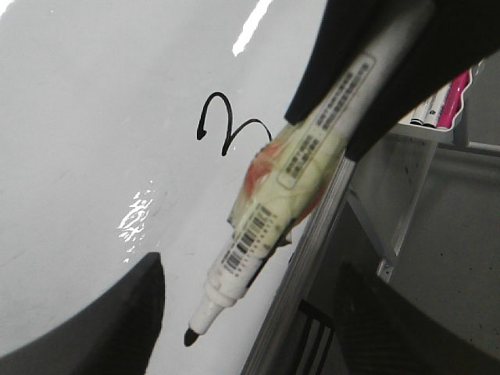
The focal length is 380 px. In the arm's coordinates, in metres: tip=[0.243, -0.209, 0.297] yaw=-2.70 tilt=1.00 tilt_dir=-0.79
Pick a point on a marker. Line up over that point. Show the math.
Marker: pixel (291, 171)
Spot straight below the gripper: (259, 287)
Error right in the image ≈ 0.018 m
Error up in the image ≈ 0.029 m
Image right, in the arm's axes = (cos(yaw), sin(yaw)) = (cos(-2.70), sin(-2.70)) = (-0.904, -0.427)
Image up, in the arm's axes = (-sin(yaw), cos(yaw)) = (0.427, -0.904)
Move = error right * image right + error up * image up = 0.018 * (-0.904, -0.427) + 0.029 * (0.427, -0.904) = (-0.004, -0.034) m
Target = tip + move = (0.243, -0.209) + (-0.004, -0.034) = (0.239, -0.243) m
Length of the move = sqrt((-0.004)^2 + (-0.034)^2) = 0.034 m
Lined up before the move (within 0.02 m)? 0.034 >= 0.02, so no
